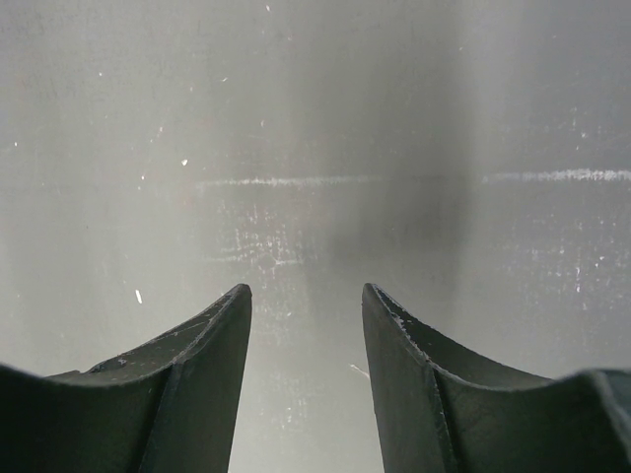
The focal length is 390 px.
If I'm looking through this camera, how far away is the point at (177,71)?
Looks like 18.1 centimetres.
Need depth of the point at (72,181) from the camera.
The camera is 22.5 centimetres from the point at (72,181).
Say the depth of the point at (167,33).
The point at (167,33) sits about 17.8 centimetres away.
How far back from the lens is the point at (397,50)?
It's roughly 14.3 centimetres from the lens.
